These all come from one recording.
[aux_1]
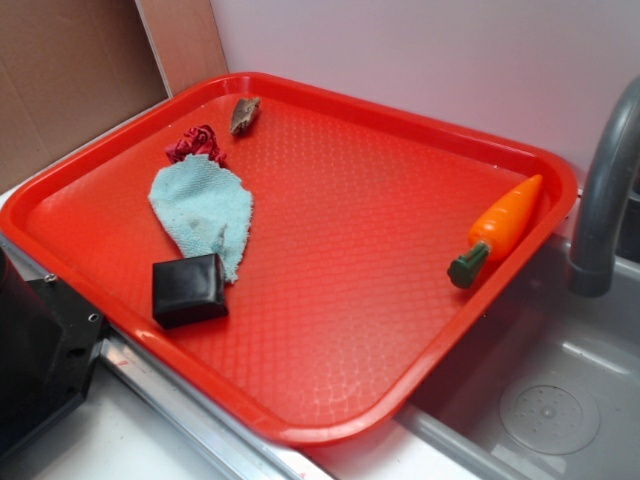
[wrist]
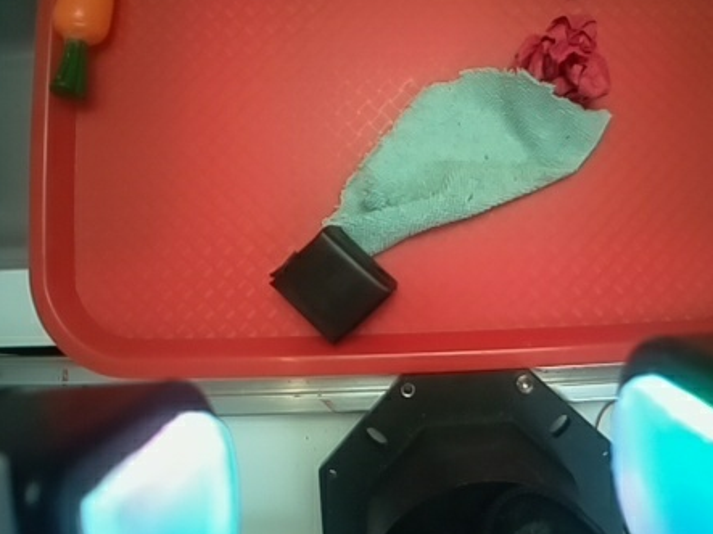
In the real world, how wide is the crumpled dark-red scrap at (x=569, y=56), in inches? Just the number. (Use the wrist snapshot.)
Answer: 1.8
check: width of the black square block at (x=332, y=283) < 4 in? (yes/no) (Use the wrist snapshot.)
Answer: yes
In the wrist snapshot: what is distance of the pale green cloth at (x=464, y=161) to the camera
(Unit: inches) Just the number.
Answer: 11.5
